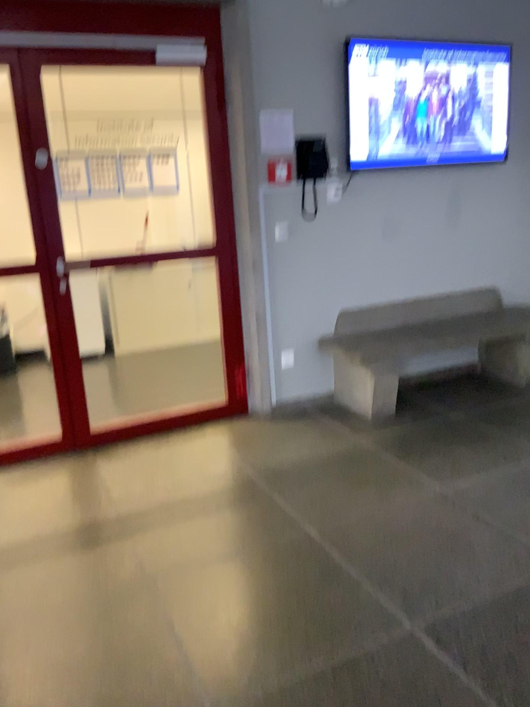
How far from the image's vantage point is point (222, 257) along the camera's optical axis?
3.70 metres

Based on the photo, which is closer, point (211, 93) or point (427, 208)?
point (211, 93)

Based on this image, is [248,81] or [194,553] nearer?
[194,553]

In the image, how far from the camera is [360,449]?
10.7 feet

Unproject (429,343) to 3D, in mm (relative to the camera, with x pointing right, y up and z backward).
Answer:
(1002, 60, -3735)

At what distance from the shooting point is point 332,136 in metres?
3.70

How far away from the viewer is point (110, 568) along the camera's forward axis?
2.35 m

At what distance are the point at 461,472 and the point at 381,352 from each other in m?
0.90

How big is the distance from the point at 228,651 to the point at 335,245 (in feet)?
8.55

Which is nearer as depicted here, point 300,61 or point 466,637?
point 466,637

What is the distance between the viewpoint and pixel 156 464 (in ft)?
10.6

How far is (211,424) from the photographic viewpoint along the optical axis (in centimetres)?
375

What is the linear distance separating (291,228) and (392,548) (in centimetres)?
206

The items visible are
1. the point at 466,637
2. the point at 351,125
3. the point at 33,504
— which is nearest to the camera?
the point at 466,637

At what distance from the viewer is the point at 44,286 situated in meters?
3.32

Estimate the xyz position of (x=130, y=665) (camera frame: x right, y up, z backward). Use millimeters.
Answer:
(-405, -942, -1870)

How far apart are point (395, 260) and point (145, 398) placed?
6.46 feet

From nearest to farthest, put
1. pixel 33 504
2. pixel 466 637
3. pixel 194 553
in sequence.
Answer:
pixel 466 637
pixel 194 553
pixel 33 504

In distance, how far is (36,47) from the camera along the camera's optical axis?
3.02 m

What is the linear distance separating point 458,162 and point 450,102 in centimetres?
39

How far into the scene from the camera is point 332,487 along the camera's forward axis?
2878 millimetres

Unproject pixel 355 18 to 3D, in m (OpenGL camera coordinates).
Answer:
(0.54, 1.99, -3.61)

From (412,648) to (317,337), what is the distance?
2326 millimetres
